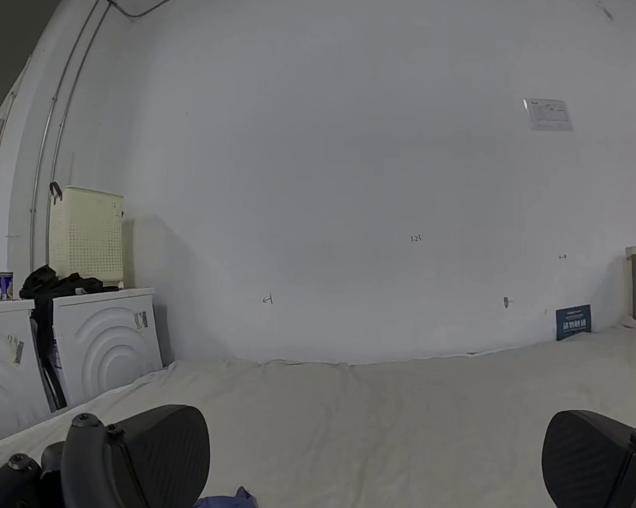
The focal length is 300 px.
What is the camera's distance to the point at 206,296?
139.5 centimetres

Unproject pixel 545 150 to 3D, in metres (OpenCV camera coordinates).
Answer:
(0.922, -0.451, 0.942)

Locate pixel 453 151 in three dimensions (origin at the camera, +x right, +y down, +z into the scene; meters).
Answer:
(0.528, -0.421, 1.069)

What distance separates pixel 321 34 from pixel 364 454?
66.34 inches

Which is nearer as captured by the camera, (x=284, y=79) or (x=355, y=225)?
(x=355, y=225)

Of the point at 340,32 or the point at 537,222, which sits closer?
the point at 537,222

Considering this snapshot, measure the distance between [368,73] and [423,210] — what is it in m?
0.69

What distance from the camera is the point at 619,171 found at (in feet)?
2.67

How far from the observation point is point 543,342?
2.878ft

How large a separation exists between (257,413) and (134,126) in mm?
1872

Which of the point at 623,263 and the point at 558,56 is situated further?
the point at 558,56

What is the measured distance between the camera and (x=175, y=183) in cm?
148.7

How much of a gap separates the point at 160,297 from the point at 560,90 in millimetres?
2250

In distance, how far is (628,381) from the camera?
390mm

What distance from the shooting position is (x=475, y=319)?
1.02 meters

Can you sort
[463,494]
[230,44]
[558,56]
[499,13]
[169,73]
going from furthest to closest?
[169,73] → [230,44] → [499,13] → [558,56] → [463,494]

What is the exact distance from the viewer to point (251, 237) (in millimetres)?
1325

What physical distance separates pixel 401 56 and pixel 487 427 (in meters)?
1.44

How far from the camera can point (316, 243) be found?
122.9cm

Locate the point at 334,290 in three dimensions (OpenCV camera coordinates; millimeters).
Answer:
(63, 148, 1198)

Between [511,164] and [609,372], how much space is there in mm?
865

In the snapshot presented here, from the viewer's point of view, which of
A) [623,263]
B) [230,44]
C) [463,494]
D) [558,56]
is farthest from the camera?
[230,44]

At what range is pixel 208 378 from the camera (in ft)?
3.23
